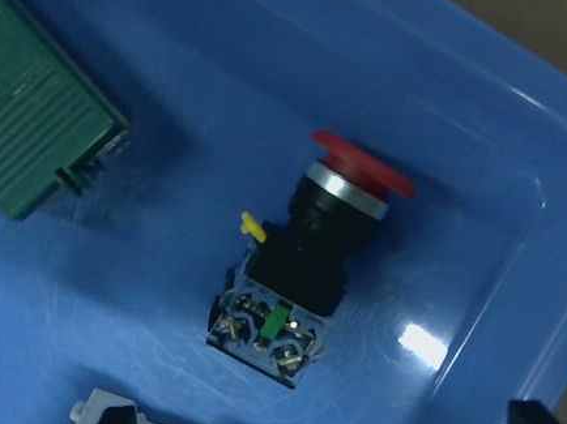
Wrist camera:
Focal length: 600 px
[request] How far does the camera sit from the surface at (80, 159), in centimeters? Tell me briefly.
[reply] The distance between the lens and the surface at (80, 159) is 17.0 cm.
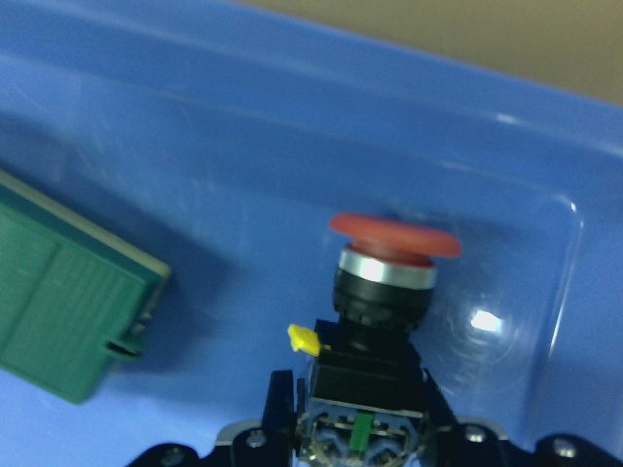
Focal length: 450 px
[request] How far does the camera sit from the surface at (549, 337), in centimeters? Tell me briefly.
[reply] The distance between the lens and the surface at (549, 337) is 19.0 cm.
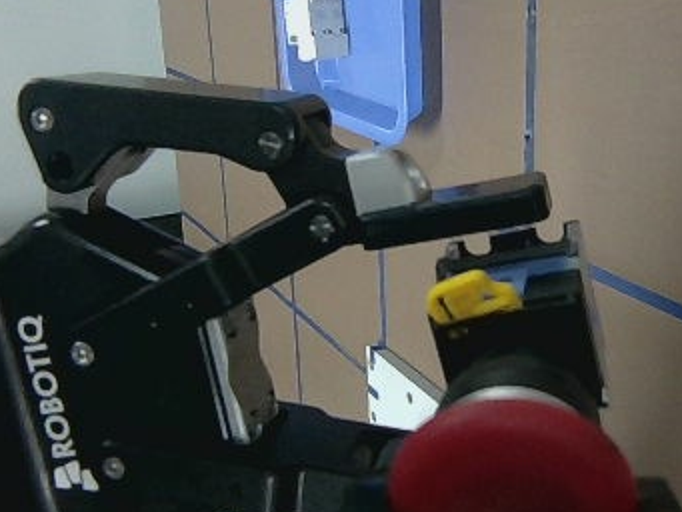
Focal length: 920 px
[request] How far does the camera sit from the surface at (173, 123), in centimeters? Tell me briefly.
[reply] The distance between the lens and the surface at (173, 123) is 18.7 cm.
